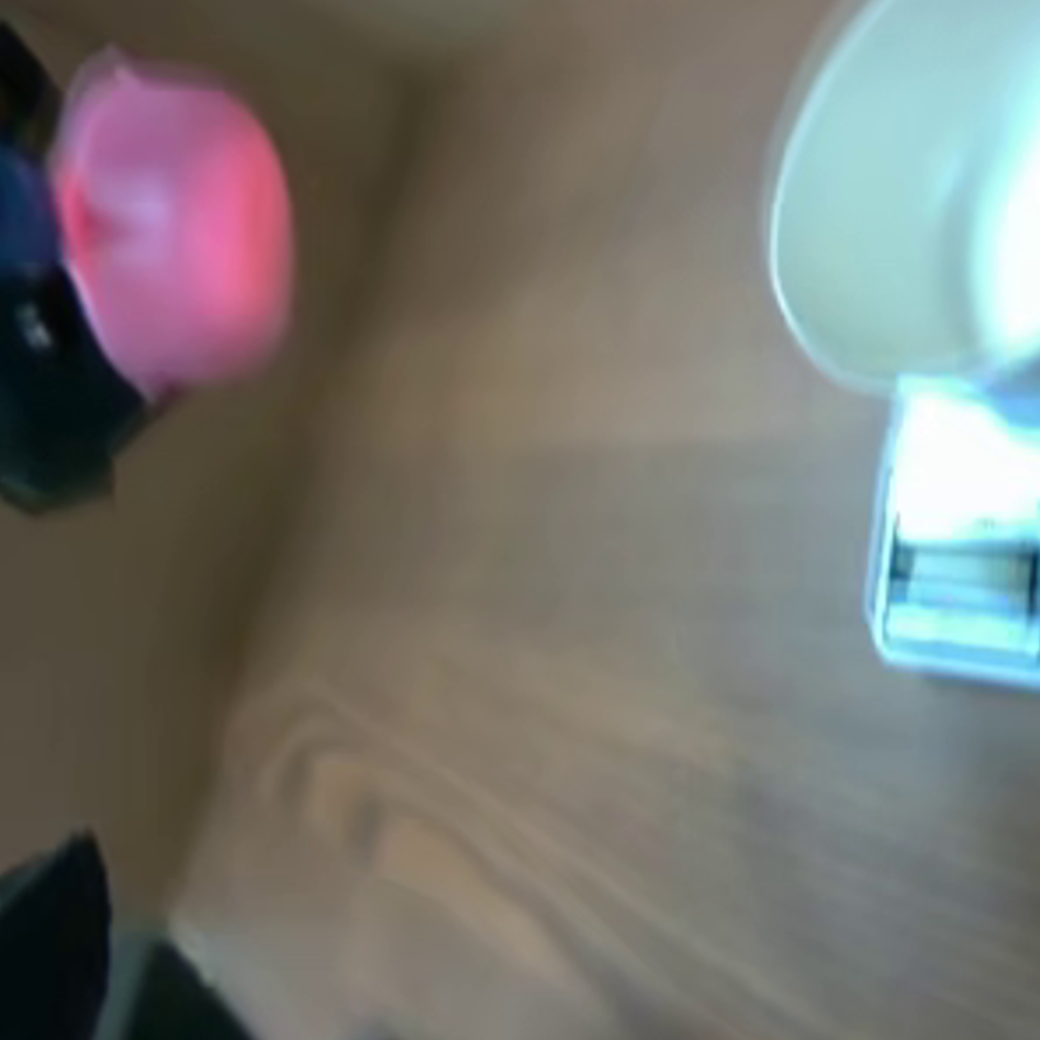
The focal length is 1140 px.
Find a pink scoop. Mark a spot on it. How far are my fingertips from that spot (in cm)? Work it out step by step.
Where the fingertips would meet: at (658, 912), depth ≈ 9.5 cm
Pink scoop: at (162, 159), depth ≈ 26.3 cm
Forward = object depth - fingertip depth = 26.3 - 9.5 = 16.8 cm
Right of the fingertips ≈ -11.6 cm
Down from the fingertips ≈ -11.3 cm
Straight-line distance = sqrt(forward^2 + right^2 + down^2) = sqrt(16.8^2 + (-11.6)^2 + (-11.3)^2) = 23.3 cm
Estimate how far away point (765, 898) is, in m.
0.45
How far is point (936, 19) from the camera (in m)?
0.39
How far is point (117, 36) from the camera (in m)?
0.90
